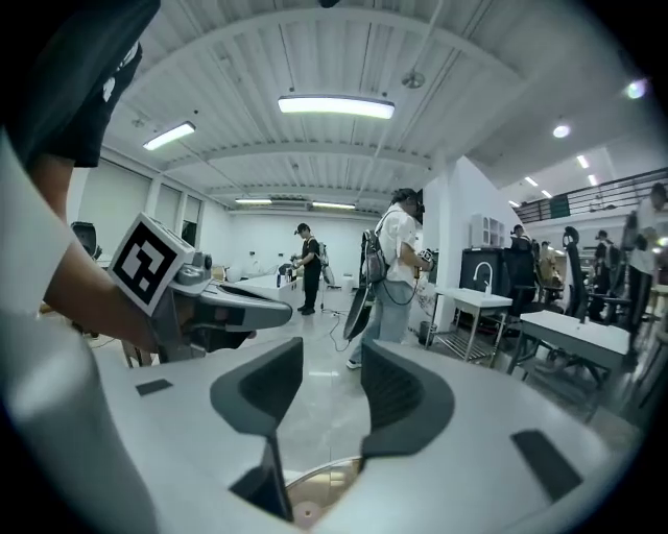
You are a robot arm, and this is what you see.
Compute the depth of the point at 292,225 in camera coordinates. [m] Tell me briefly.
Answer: 5.14 m.
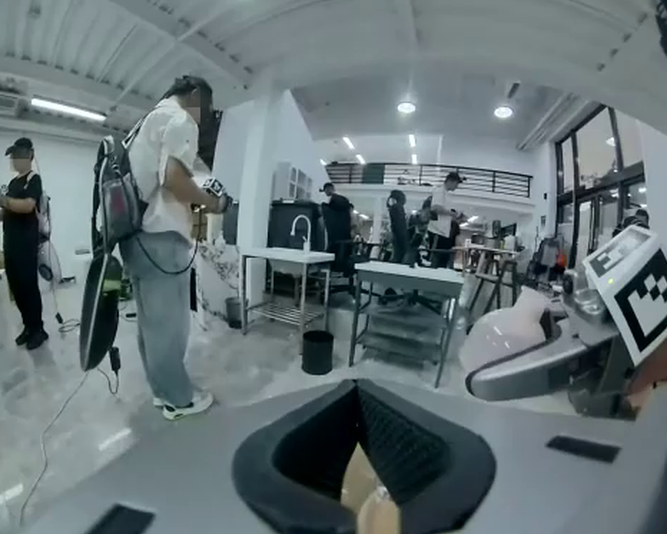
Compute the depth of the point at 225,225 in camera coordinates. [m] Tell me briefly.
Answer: 2.54 m.
